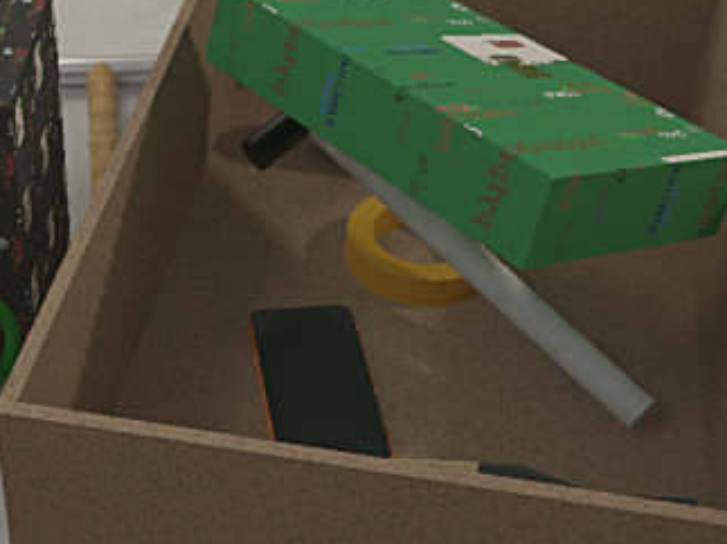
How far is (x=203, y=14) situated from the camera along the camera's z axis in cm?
105.2

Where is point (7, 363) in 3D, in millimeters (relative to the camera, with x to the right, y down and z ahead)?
(-227, 58, 895)

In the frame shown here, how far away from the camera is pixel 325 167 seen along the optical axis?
3.803ft

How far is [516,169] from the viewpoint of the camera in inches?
30.82

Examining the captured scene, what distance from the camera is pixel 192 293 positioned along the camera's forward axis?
1.02 meters

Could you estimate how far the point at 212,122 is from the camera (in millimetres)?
1156

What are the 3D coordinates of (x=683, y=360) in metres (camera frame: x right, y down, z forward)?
(0.220, 0.062, 1.009)

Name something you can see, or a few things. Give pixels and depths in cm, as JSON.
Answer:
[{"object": "hammer", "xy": [476, 270], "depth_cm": 98.2}, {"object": "box", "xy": [476, 118], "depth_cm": 82.2}]

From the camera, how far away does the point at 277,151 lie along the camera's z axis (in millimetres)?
1028

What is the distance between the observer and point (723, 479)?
0.88m

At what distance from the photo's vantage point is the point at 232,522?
71.3 cm
